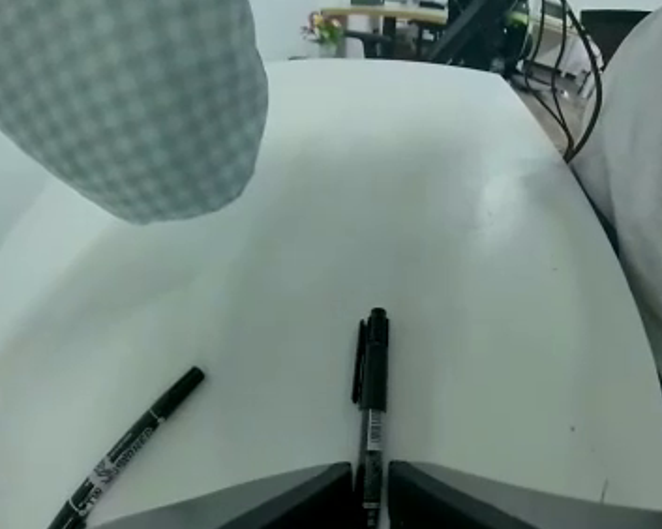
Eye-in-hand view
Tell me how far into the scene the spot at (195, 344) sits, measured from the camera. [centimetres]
13.0 cm.
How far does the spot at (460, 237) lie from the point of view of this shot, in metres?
0.155 m.
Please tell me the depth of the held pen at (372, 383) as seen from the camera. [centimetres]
10.3 cm.
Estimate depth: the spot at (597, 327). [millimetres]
111 mm.
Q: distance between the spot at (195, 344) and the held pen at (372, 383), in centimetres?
8.7 cm.
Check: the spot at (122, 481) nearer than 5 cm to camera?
No.
